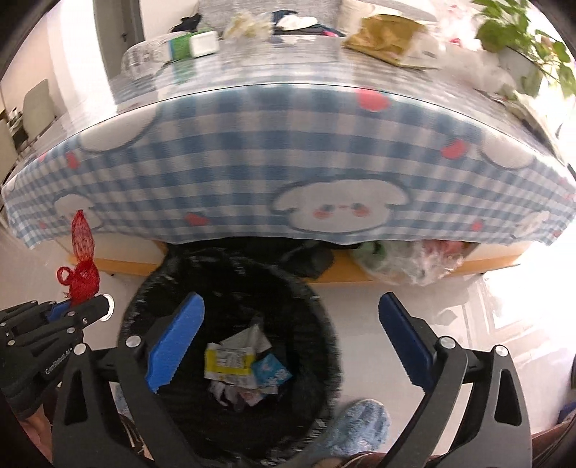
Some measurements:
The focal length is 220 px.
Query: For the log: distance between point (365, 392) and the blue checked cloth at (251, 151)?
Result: ~50.1 cm
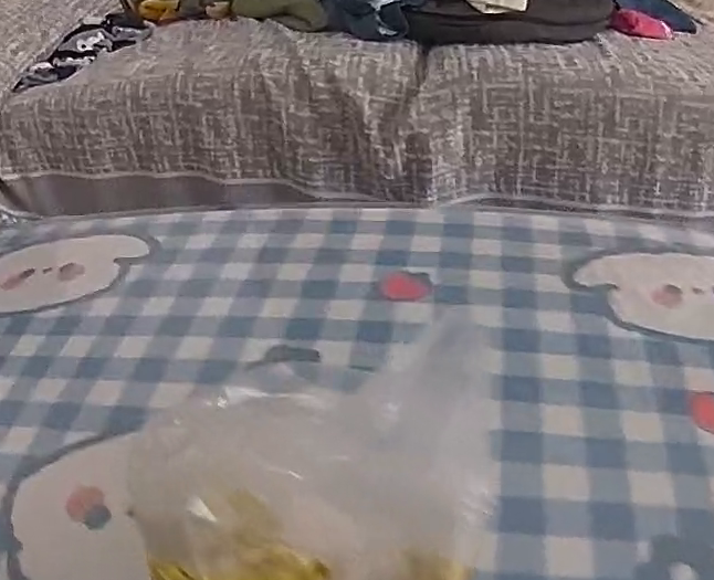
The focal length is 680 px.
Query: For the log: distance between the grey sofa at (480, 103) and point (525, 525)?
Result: ~67.8 cm
